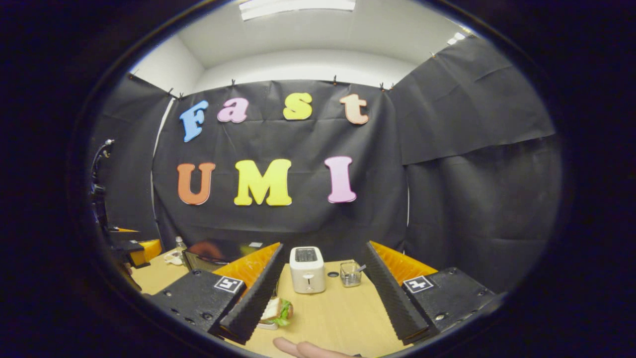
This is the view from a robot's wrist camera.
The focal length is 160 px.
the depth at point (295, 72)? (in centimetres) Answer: 104.6 centimeters
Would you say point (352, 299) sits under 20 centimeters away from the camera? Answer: No
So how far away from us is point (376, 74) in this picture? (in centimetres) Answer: 113.2 centimeters
